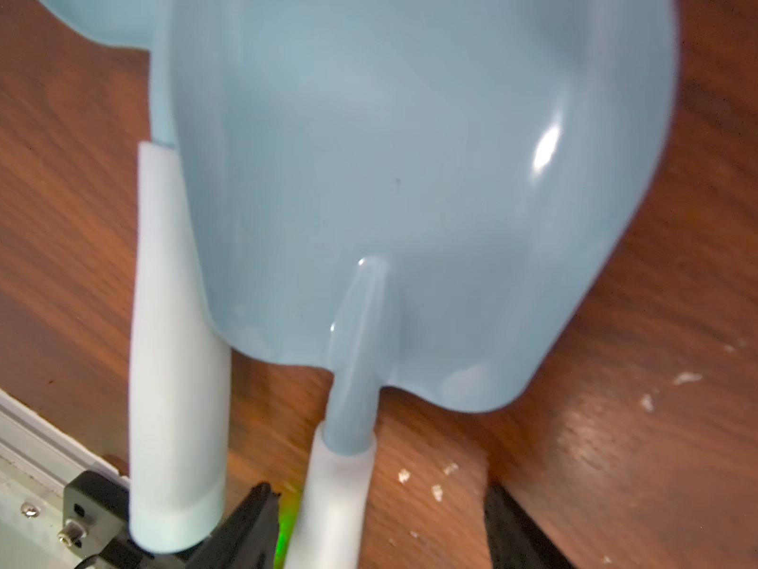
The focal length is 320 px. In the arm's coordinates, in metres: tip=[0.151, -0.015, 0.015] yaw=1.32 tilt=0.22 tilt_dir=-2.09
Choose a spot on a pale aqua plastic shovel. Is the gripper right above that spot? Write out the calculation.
Pale aqua plastic shovel: pixel (417, 151)
Going straight down, the gripper lands at: (375, 489)
Gap right in the image ≈ 0.008 m
Gap up in the image ≈ 0.086 m
Image right, in the arm's axes = (cos(yaw), sin(yaw)) = (cos(1.32), sin(1.32)) = (0.248, 0.969)
Image up, in the arm's axes = (-sin(yaw), cos(yaw)) = (-0.969, 0.248)
Move = gap right × image right + gap up × image up = 0.008 × (0.248, 0.969) + 0.086 × (-0.969, 0.248) = (-0.081, 0.029) m
Goal = tip + move = (0.151, -0.015) + (-0.081, 0.029) = (0.070, 0.014) m
Length of the move = √((-0.081)² + 0.029²) = 0.086 m
Lined up (within 0.02 m)? 0.086 ≥ 0.02, so no
